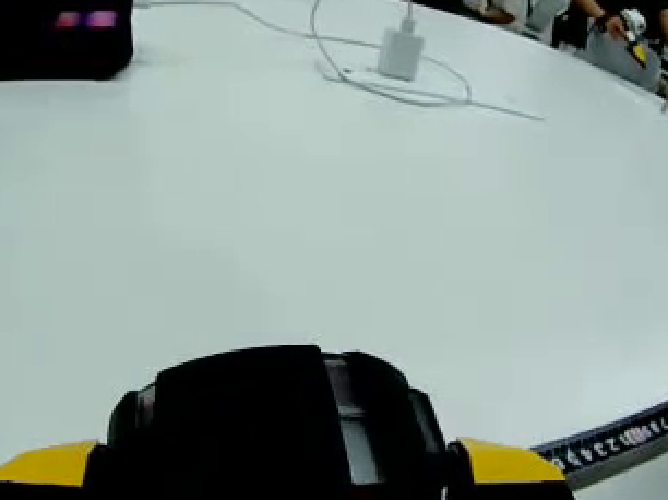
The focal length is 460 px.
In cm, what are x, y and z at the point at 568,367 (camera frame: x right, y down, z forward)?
(13.5, 6.8, 23.5)

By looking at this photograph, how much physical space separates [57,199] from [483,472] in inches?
9.99

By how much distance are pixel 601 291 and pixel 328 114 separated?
0.27 m

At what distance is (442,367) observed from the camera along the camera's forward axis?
216mm

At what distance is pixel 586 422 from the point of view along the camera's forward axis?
20.7 centimetres

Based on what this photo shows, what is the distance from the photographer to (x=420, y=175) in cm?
35.0

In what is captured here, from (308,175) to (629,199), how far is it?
1.259 feet

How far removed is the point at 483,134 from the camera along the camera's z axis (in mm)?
458

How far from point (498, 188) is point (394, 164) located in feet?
0.31

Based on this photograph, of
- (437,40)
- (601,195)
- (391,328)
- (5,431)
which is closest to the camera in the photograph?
(5,431)

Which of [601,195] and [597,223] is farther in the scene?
[601,195]

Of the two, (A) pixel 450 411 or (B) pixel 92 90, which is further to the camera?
(B) pixel 92 90

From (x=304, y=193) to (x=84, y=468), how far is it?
23.5 cm

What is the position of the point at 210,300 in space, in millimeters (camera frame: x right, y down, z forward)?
(-58, 24, 213)

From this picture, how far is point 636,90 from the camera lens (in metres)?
1.20

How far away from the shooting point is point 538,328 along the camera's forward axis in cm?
25.3

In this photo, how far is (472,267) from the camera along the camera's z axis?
28.1 centimetres

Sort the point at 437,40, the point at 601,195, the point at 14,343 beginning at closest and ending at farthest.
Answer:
the point at 14,343, the point at 601,195, the point at 437,40

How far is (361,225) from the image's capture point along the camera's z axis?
11.20 inches

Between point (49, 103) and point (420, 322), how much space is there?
323 millimetres

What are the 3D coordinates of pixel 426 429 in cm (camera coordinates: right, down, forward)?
(2.1, 3.9, 9.5)

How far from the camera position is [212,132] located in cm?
32.7

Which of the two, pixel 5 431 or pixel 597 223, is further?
pixel 597 223
